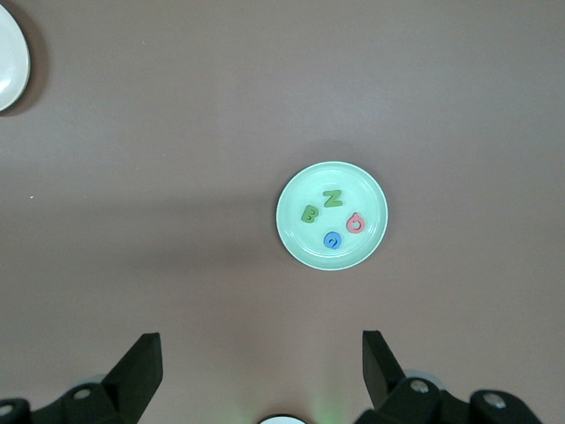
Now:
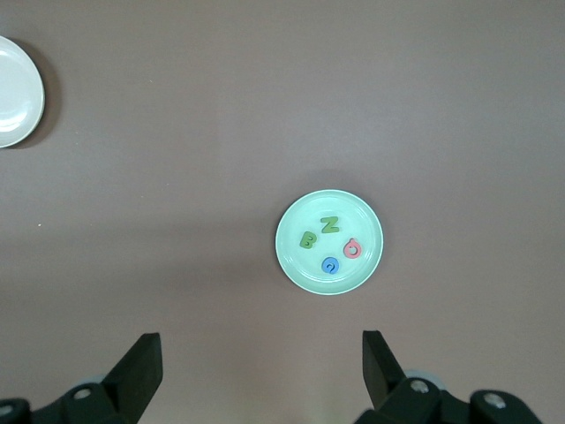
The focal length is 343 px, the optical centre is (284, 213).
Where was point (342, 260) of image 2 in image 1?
[345, 234]
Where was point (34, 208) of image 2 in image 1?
[26, 180]
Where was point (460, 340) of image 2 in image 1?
[463, 316]
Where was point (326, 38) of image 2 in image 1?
out of view
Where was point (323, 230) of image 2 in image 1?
[326, 204]
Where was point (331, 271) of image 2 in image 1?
[333, 246]
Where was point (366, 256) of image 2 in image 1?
[370, 231]
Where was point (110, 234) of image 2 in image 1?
[105, 207]
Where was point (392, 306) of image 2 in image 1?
[395, 282]
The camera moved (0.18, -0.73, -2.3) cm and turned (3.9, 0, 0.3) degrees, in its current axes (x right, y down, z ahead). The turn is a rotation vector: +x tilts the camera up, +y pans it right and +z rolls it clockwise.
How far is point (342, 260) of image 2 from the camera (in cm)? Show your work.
Match in image 1: (345, 234)
Lens distortion: small
With the camera's turn undone = (345, 234) rotated by (-3.9, 0, -0.3) degrees = (346, 257)
Shift in x = 346 − 342 = 4 px, too small to triangulate
Depth ≈ 65.3 cm
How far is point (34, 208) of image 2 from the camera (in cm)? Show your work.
Match in image 1: (26, 180)
Lens distortion: small
With the camera's turn undone = (26, 180) rotated by (-3.9, 0, -0.3) degrees = (27, 205)
Shift in x = 27 − 34 = -7 px, too small to triangulate
Depth ≈ 65.7 cm
